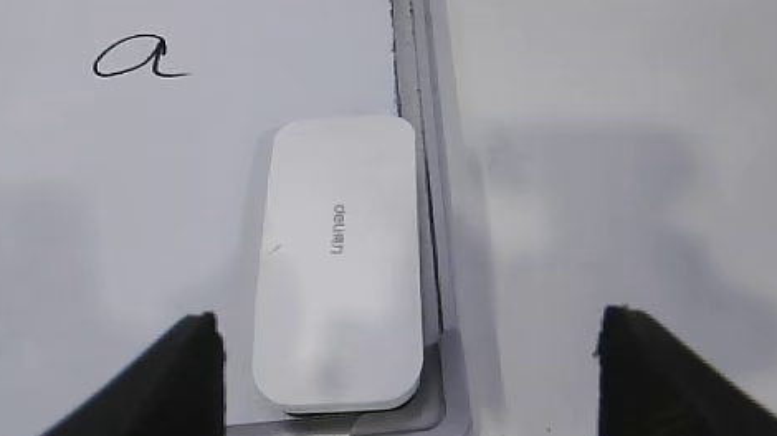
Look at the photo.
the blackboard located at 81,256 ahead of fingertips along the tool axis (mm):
211
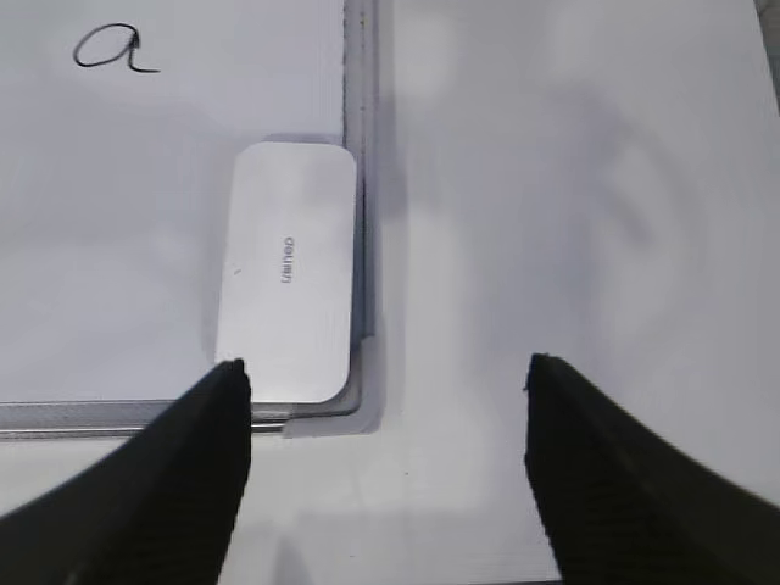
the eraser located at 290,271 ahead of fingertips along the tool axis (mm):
167
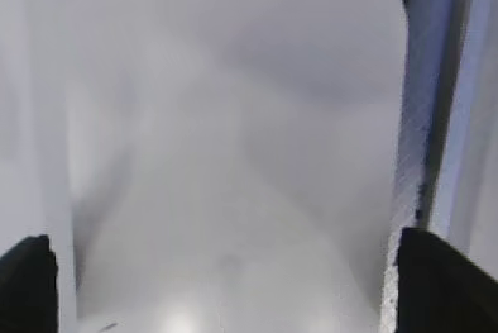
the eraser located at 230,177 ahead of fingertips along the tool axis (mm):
11
